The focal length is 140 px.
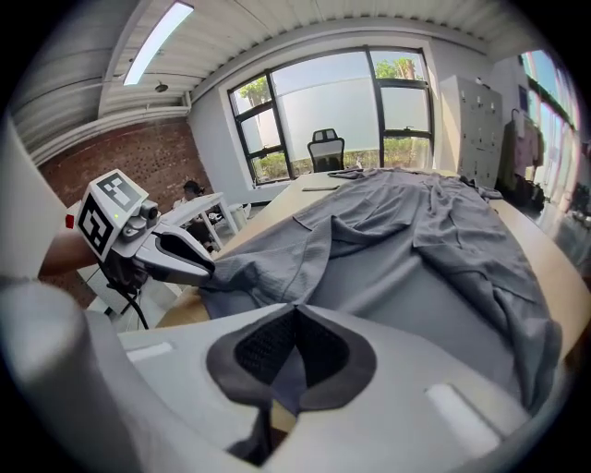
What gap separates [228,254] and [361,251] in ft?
0.81

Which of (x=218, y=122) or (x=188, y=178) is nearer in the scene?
(x=218, y=122)

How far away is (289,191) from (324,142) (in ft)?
5.33

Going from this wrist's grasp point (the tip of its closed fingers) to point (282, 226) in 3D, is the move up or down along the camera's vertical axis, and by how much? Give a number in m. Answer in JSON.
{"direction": "up", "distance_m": 0.076}

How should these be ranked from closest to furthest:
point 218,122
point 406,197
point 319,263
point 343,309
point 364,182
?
point 343,309 < point 319,263 < point 406,197 < point 364,182 < point 218,122

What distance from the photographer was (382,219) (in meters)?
0.26

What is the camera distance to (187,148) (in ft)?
7.51

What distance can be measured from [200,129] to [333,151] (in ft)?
9.44

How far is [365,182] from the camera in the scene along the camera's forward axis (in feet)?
1.59

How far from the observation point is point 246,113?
2.08 meters

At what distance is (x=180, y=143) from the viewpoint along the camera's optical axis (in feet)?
6.91

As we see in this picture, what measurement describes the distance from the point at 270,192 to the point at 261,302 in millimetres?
2775

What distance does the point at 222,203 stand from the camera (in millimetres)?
1120

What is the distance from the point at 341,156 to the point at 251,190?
1919mm

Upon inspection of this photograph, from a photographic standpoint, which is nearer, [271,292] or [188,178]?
[271,292]

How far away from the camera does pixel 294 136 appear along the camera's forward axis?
222.0cm

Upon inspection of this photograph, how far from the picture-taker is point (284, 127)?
7.014ft

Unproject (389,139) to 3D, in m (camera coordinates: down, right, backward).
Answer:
(-1.597, 1.516, -1.766)

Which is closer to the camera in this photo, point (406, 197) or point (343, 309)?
point (343, 309)

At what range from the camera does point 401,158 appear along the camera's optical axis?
6.131ft

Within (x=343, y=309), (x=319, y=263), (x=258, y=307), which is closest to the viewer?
(x=343, y=309)

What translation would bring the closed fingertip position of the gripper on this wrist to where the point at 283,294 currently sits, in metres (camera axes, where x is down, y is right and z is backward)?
(0.019, -0.010, -0.059)

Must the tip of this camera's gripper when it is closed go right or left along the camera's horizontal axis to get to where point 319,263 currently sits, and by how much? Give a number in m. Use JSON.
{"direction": "right", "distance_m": 0.038}

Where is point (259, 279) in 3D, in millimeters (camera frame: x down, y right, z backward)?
(61, -54, -190)

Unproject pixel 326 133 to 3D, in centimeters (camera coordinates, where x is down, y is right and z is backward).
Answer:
(-143.5, 40.8, -165.0)

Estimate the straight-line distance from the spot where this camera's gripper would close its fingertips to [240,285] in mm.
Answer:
118

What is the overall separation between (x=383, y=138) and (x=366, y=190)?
2.28m
